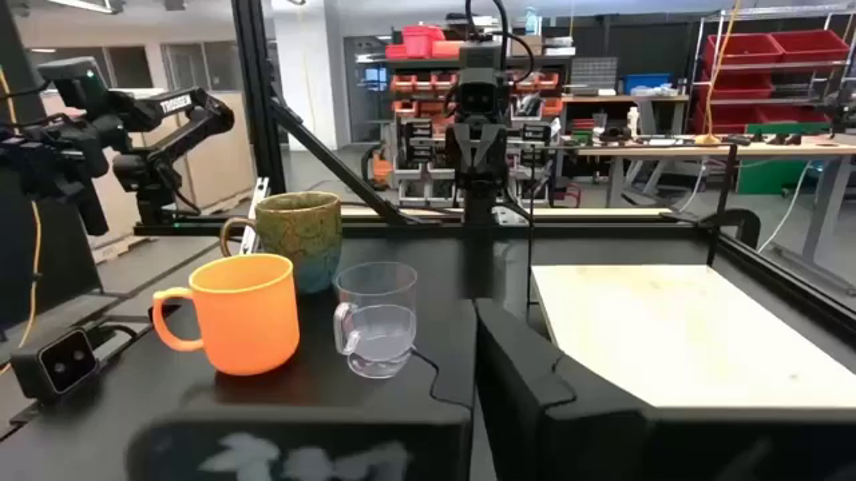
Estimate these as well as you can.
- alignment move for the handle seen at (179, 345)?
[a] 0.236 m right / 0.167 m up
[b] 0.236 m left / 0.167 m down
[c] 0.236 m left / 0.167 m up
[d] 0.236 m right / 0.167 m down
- b
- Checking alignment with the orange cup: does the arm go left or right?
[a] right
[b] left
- b
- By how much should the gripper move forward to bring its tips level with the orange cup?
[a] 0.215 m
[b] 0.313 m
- a
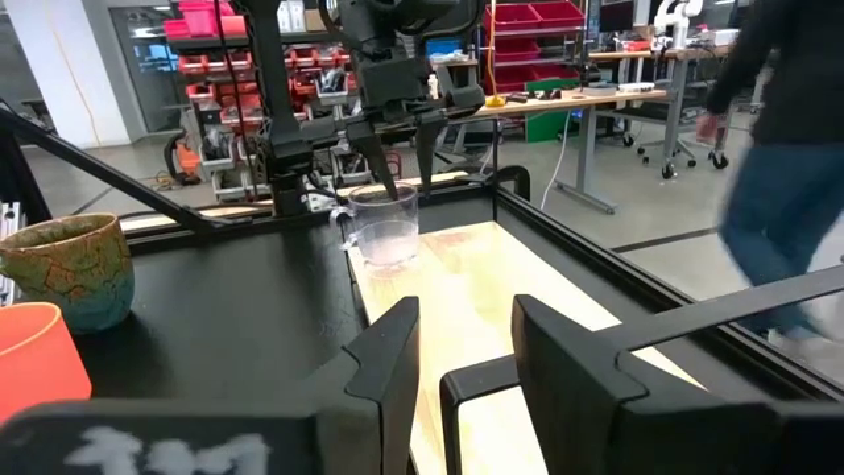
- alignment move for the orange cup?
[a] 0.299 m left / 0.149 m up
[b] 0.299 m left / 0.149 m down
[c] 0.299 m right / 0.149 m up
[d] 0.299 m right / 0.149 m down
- b
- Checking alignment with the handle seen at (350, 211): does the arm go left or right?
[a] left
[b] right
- a
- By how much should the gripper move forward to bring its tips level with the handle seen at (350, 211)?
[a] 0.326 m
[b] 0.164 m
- a
